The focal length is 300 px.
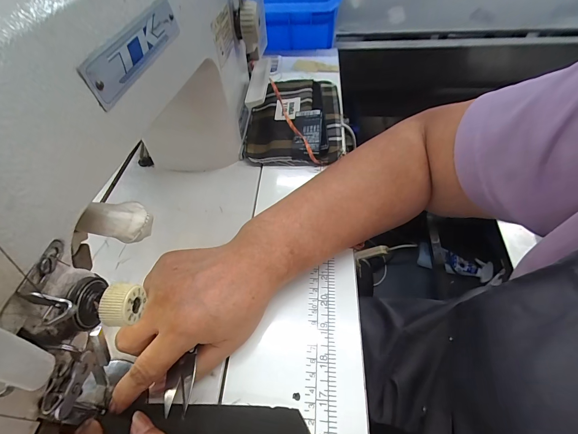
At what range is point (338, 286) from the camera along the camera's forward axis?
0.888 ft

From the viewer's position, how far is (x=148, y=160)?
1.247 ft

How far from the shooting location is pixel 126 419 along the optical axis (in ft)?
0.682

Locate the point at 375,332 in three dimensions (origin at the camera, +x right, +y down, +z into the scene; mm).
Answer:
(118, 158, 403)

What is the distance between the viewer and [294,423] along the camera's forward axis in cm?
20.7

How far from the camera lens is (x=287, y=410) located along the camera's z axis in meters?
0.211

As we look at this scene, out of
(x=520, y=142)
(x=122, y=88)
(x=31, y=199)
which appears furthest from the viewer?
(x=520, y=142)

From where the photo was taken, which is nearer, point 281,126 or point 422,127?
point 422,127

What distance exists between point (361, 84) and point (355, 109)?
0.234 metres

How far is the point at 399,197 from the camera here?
0.278m

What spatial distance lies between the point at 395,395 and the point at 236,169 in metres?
0.334

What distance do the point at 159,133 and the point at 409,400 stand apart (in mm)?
418

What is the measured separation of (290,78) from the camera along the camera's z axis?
49.6cm

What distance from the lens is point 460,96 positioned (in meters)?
1.388

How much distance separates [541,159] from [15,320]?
0.308m

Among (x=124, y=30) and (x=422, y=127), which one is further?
(x=422, y=127)

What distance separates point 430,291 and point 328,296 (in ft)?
3.211

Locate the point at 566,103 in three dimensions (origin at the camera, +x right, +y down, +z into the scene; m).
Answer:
(0.183, -0.075, 0.194)

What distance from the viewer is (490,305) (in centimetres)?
23.3

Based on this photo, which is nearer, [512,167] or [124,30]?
[124,30]

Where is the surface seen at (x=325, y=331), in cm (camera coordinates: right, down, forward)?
(3.0, 9.5, 24.6)

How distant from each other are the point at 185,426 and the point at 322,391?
99 millimetres

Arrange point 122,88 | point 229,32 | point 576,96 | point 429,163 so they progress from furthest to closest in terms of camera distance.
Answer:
point 229,32
point 429,163
point 576,96
point 122,88
